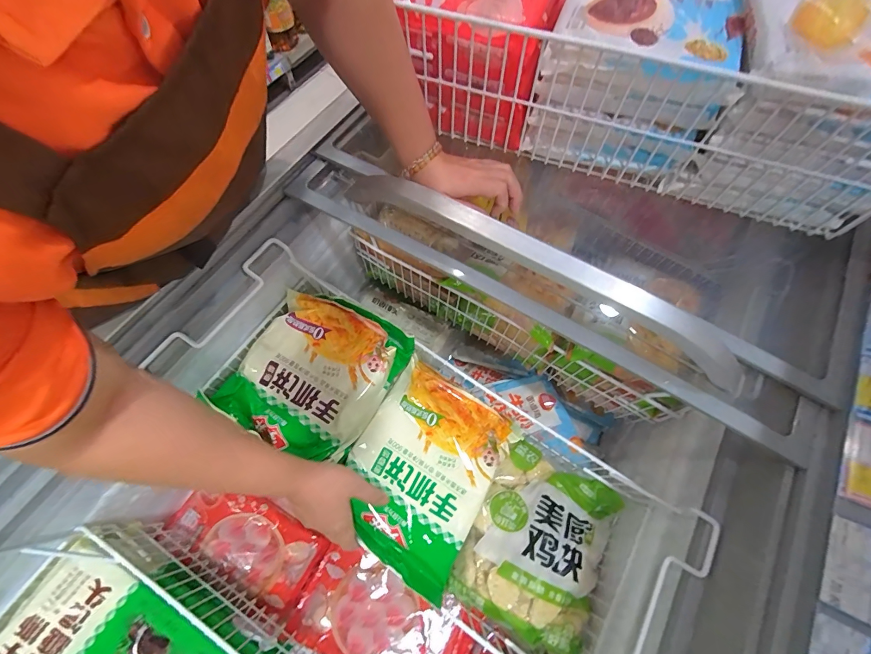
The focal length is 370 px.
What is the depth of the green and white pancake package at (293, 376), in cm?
57.2
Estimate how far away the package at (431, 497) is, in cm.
54.7
